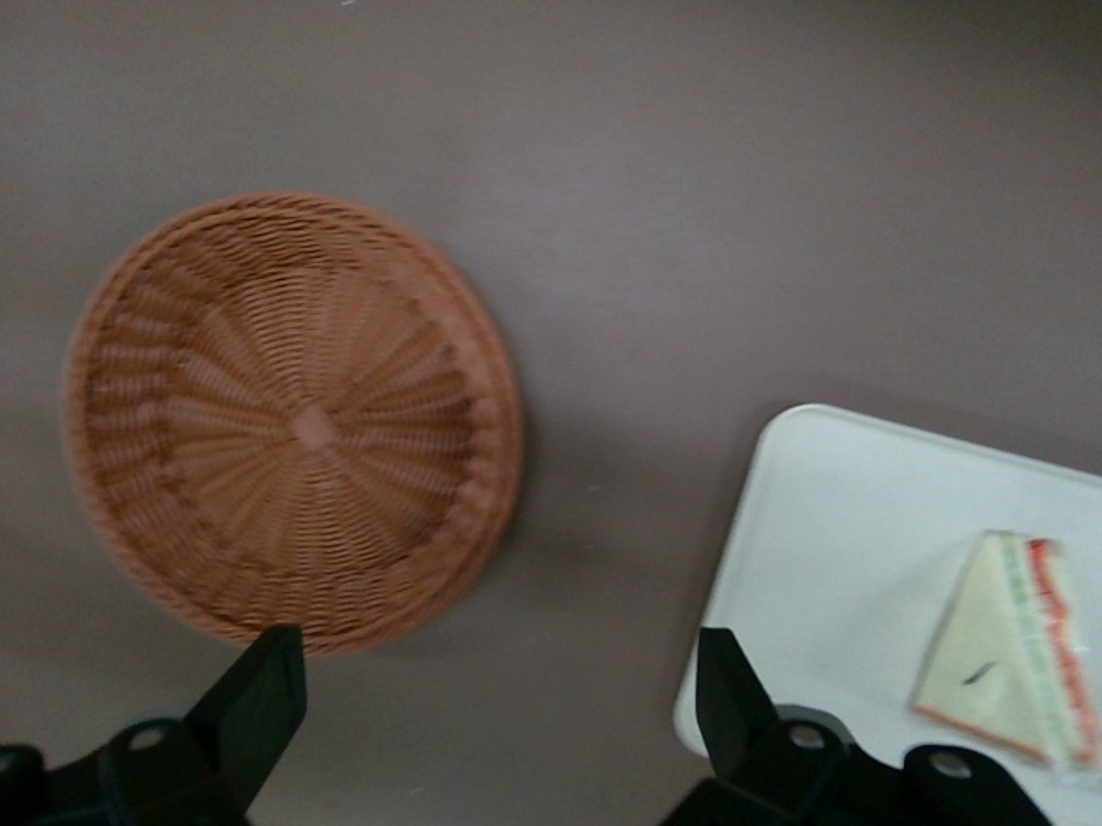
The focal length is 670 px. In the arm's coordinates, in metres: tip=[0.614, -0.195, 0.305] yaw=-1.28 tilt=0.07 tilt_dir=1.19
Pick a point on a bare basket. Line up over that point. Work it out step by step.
Bare basket: at (293, 424)
Spot straight below the gripper: (561, 445)
Gap right in the image ≈ -0.183 m
Gap up in the image ≈ 0.017 m
Image right, in the arm's axes = (cos(yaw), sin(yaw)) = (cos(-1.28), sin(-1.28)) = (0.287, -0.958)
Image up, in the arm's axes = (-sin(yaw), cos(yaw)) = (0.958, 0.287)
Move = gap right · image right + gap up · image up = -0.183 · (0.287, -0.958) + 0.017 · (0.958, 0.287) = (-0.036, 0.180) m
Target = tip + move = (0.614, -0.195) + (-0.036, 0.180) = (0.578, -0.015) m
Distance to move = √((-0.036)² + 0.180²) = 0.184 m
Lined up before moving (within 0.02 m)? 0.184 ≥ 0.02, so no
